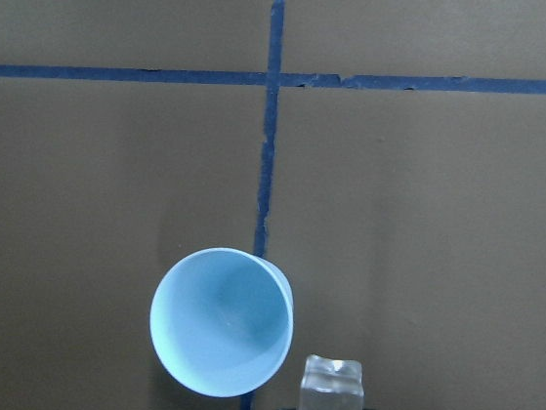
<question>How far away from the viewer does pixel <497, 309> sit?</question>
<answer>29.5 cm</answer>
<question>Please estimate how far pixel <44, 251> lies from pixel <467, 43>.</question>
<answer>34.5 cm</answer>
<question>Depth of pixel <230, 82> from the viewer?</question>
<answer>33.3 cm</answer>
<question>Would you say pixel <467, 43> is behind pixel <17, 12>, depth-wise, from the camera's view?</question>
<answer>no</answer>
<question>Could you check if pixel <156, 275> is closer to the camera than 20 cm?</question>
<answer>no</answer>
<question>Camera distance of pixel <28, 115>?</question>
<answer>35.9 cm</answer>
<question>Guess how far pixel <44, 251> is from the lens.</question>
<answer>35.0 cm</answer>
